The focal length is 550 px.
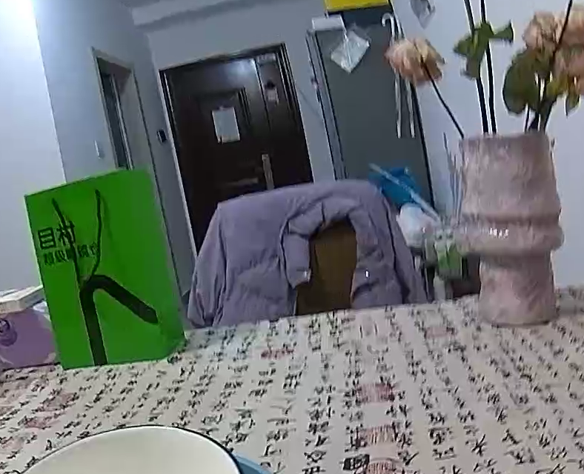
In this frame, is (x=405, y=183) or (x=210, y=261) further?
(x=405, y=183)

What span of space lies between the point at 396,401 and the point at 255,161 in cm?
471.0

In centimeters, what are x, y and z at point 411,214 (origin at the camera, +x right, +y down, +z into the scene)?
(51.6, -10.9, 234.8)

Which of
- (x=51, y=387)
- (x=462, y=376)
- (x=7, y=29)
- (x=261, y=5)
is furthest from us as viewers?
(x=261, y=5)

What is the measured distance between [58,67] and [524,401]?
3289 millimetres

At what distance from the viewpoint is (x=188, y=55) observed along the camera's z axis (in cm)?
502.3

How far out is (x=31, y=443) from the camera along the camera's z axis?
0.51 metres

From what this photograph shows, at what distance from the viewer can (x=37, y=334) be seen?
795 millimetres

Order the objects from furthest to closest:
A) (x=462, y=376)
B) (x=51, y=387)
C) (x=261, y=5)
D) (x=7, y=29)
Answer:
(x=261, y=5) > (x=7, y=29) > (x=51, y=387) > (x=462, y=376)

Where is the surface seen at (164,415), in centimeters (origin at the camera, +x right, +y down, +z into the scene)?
(-13.4, 18.9, 55.2)

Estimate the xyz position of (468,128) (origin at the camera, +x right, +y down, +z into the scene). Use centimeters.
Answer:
(73.2, -46.6, 217.7)

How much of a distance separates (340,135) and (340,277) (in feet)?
6.68

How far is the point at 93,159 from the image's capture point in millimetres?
3383

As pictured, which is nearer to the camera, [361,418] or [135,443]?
[135,443]

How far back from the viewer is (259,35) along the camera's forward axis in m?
4.96

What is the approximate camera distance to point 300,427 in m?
0.48

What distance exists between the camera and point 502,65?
1599 mm

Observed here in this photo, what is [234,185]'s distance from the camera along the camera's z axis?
5149mm

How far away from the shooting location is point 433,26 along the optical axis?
2.32 metres

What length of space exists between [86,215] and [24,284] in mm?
2607

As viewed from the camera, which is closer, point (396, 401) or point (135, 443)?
point (135, 443)

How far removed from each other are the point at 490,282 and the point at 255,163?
4522mm

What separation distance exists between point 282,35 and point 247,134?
101.8 cm
